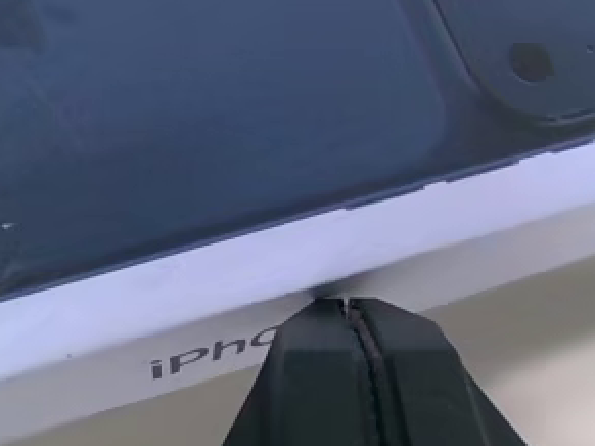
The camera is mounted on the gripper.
[INFO] range to point (587, 406): 13.5 cm
[INFO] depth at point (35, 129): 9.5 cm
[INFO] point (587, 428) camera distance: 13.4 cm
[INFO] Euclidean distance point (238, 262) to point (587, 406): 7.5 cm
[INFO] straight-line distance point (587, 428) to point (35, 129): 9.9 cm
[INFO] direct distance point (166, 291)–point (381, 187): 2.9 cm
